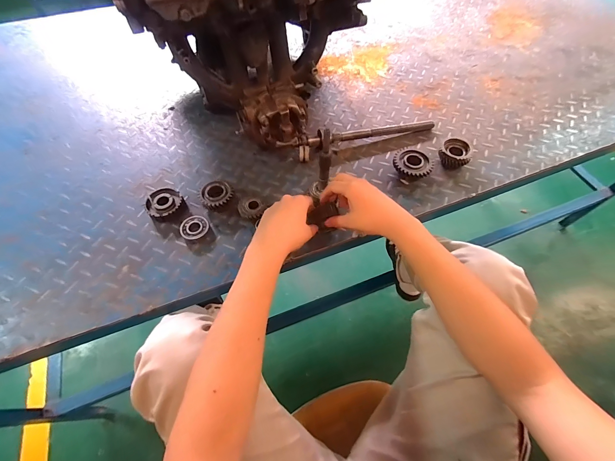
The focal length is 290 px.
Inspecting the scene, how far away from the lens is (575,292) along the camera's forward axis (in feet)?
3.882

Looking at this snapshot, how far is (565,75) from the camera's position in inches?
29.94

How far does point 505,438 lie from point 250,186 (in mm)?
576

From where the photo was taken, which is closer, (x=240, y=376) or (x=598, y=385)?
(x=240, y=376)

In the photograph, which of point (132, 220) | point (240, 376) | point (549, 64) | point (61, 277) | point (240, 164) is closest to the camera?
point (240, 376)

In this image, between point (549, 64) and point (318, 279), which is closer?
point (549, 64)

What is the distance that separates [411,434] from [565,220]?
134.8cm

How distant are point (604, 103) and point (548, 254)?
783mm

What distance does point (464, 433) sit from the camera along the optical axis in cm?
39.3

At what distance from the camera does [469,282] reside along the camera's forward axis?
15.40 inches

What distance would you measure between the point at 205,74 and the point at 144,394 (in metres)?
0.555

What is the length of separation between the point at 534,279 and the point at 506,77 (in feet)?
3.205

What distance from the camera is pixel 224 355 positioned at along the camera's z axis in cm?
31.7

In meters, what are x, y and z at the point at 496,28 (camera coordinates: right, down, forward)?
(0.582, -0.620, 0.888)

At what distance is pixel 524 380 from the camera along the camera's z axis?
1.114 ft

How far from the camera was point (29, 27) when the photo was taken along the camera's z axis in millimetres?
921

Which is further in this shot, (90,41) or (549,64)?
(90,41)

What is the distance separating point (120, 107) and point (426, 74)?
801 millimetres

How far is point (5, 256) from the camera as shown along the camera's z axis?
1.682 feet

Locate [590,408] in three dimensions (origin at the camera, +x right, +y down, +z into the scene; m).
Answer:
(0.297, 0.187, 0.303)

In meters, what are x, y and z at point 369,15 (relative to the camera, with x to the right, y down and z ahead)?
(0.200, -0.695, 0.931)

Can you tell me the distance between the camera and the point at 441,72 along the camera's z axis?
0.783 m

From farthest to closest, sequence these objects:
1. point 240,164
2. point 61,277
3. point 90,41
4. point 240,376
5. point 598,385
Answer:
point 598,385 > point 90,41 > point 240,164 > point 61,277 > point 240,376
